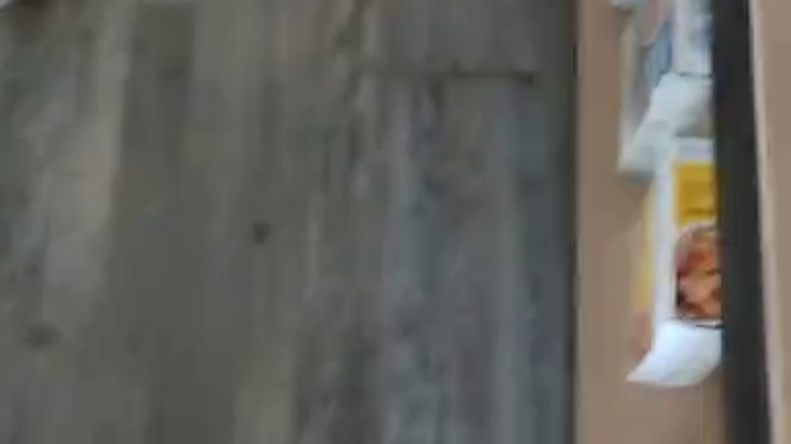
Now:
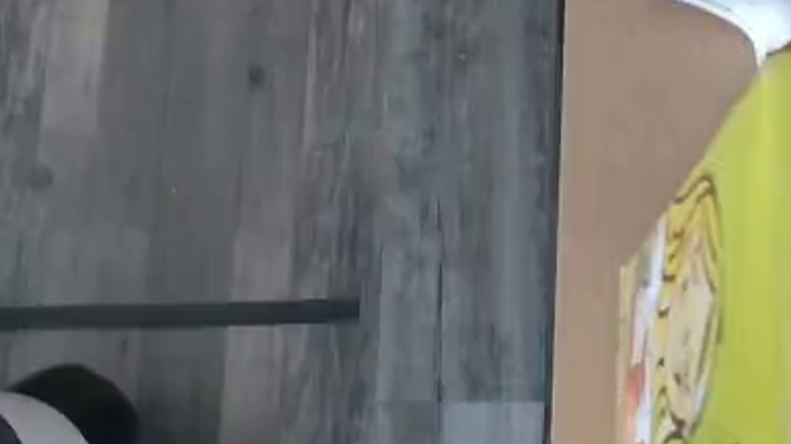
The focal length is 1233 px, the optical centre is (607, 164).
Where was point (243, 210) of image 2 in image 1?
[246, 363]
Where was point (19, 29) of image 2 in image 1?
[25, 188]
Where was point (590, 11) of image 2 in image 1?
[784, 165]
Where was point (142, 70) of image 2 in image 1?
[147, 227]
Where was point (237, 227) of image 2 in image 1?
[239, 380]
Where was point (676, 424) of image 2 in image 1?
out of view
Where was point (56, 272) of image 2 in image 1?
[56, 428]
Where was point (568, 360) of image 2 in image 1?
out of view
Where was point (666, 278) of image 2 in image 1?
out of view
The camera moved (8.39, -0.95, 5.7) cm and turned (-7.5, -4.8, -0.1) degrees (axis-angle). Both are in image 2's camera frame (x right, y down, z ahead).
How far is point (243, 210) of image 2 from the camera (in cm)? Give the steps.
Match in image 1: (246, 363)
Lens distortion: small
Without the rotation = (246, 363) rotated by (7.5, 4.8, 0.1) degrees = (359, 197)
Parallax in x = 359 - 243 = 116 px
Pixels from centre = 359 - 607 = -248 px
Depth = (focal length * move right - pixels from centre * move ahead) / parallax = (1233 * 8.39 - (-248) * 5.7) / 116 = (10344.87 - (-1413.6)) / 116 = 11758.47 / 116 = 101.4 cm
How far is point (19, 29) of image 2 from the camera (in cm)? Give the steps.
Match in image 1: (25, 188)
Lens distortion: small
Without the rotation = (25, 188) rotated by (7.5, 4.8, 0.1) degrees = (144, 27)
Parallax in x = 144 - 19 = 125 px
Pixels from centre = 144 - 607 = -463 px
Depth = (focal length * move right - pixels from centre * move ahead) / parallax = (1233 * 8.39 - (-463) * 5.7) / 125 = (10344.87 - (-2639.1)) / 125 = 12983.97 / 125 = 103.9 cm
